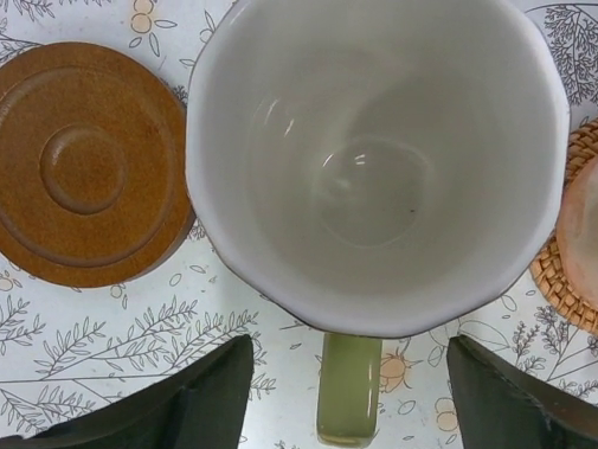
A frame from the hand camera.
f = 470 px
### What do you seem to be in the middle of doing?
Probably picking up a cup

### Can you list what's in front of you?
I see a white cup with a green handle, a round brown wooden disc, part of a woven coaster with a pinkish object on it, a plant-patterned surface and two dark gripper fingers.

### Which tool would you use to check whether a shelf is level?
A spirit level

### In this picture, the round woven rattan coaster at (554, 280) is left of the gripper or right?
right

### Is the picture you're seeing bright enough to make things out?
Yes, it's well lit

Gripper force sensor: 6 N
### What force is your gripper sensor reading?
My gripper force sensor is reading 6 N.

